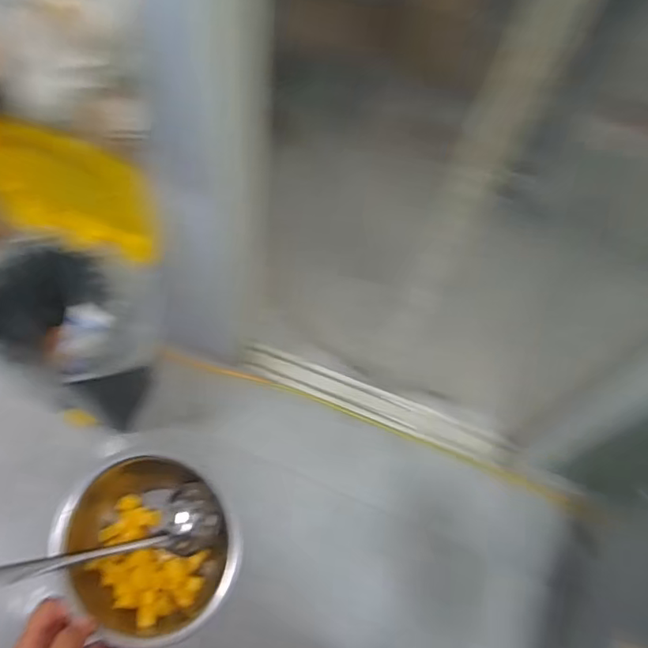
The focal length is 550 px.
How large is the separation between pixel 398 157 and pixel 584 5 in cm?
57.0

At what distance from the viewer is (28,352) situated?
1290 mm

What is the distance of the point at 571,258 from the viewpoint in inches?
41.28

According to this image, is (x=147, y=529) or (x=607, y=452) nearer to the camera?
(x=147, y=529)

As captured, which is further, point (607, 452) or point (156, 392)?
point (156, 392)

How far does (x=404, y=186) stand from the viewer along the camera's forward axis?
46.90 inches

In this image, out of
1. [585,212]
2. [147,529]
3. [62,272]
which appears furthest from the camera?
[62,272]

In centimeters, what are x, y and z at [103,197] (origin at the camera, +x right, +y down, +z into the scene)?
(-47.7, -26.9, 112.5)

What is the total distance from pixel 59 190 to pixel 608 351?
42.70 inches

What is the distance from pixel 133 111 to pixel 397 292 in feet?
2.246

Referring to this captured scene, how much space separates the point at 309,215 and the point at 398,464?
624 mm

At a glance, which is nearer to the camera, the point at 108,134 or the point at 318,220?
the point at 108,134

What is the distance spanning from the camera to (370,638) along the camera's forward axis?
1210mm

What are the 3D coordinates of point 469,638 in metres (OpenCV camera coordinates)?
(0.307, 0.693, 1.251)

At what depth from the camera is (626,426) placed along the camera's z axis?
1.070 meters

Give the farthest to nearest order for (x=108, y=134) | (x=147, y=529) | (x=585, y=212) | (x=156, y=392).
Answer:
1. (x=156, y=392)
2. (x=585, y=212)
3. (x=108, y=134)
4. (x=147, y=529)

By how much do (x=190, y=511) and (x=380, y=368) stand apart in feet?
3.010

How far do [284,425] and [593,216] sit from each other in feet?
2.491

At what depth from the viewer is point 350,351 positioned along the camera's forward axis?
1.385m

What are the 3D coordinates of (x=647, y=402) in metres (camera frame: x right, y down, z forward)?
(0.530, 0.135, 1.017)

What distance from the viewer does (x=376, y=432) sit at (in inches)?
52.86

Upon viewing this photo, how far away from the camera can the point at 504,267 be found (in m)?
1.139

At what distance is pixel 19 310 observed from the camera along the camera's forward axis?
1.229m
